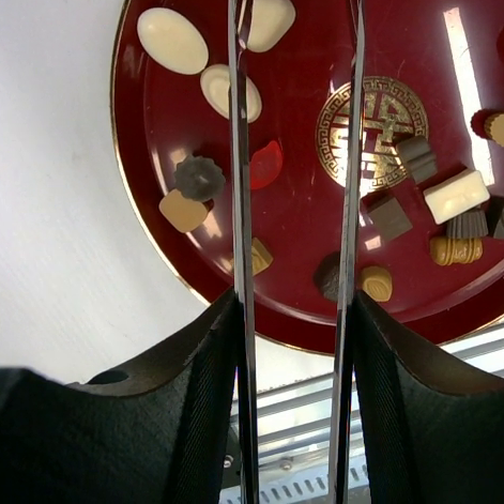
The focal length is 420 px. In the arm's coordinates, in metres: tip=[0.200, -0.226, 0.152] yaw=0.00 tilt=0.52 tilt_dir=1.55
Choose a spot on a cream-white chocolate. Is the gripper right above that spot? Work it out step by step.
Cream-white chocolate: pixel (463, 193)
Where the gripper would land: (294, 204)
Gap right in the picture ~ 0.104 m
Gap up in the picture ~ 0.012 m
Picture right, in the arm's axes = (cos(yaw), sin(yaw)) = (cos(0.00), sin(0.00)) = (1.000, 0.000)
Picture up, in the arm's axes = (-sin(yaw), cos(yaw)) = (0.000, 1.000)
Move = gap right * picture right + gap up * picture up = 0.104 * (1.000, 0.000) + 0.012 * (0.000, 1.000) = (0.104, 0.012) m
Goal = tip + move = (0.200, -0.226) + (0.104, 0.012) = (0.304, -0.214) m
Distance to move = sqrt(0.104**2 + 0.012**2) = 0.105 m
Lined up (within 0.02 m)? 0.105 >= 0.02, so no
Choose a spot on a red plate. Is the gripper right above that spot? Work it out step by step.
Red plate: pixel (442, 65)
Where the gripper would land: (294, 204)
Gap right in the picture ~ 0.087 m
Gap up in the picture ~ 0.085 m
Picture right, in the arm's axes = (cos(yaw), sin(yaw)) = (cos(0.00), sin(0.00)) = (1.000, 0.000)
Picture up, in the arm's axes = (-sin(yaw), cos(yaw)) = (0.000, 1.000)
Move = gap right * picture right + gap up * picture up = 0.087 * (1.000, 0.000) + 0.085 * (0.000, 1.000) = (0.087, 0.085) m
Goal = tip + move = (0.200, -0.226) + (0.087, 0.085) = (0.287, -0.141) m
Distance to move = sqrt(0.087**2 + 0.085**2) = 0.122 m
Lined up (within 0.02 m)? 0.122 >= 0.02, so no
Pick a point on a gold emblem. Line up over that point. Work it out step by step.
Gold emblem: pixel (394, 110)
Where the gripper would land: (294, 204)
Gap right in the picture ~ 0.061 m
Gap up in the picture ~ 0.059 m
Picture right, in the arm's axes = (cos(yaw), sin(yaw)) = (cos(0.00), sin(0.00)) = (1.000, 0.000)
Picture up, in the arm's axes = (-sin(yaw), cos(yaw)) = (0.000, 1.000)
Move = gap right * picture right + gap up * picture up = 0.061 * (1.000, 0.000) + 0.059 * (0.000, 1.000) = (0.061, 0.059) m
Goal = tip + move = (0.200, -0.226) + (0.061, 0.059) = (0.261, -0.167) m
Distance to move = sqrt(0.061**2 + 0.059**2) = 0.085 m
Lined up before the move (within 0.02 m)? 0.085 >= 0.02, so no
